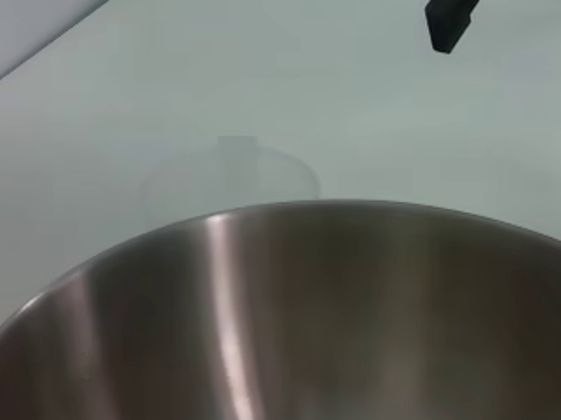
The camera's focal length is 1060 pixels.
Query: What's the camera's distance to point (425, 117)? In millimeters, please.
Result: 626
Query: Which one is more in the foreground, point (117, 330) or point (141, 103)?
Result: point (117, 330)
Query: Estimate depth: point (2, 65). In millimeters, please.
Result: 684
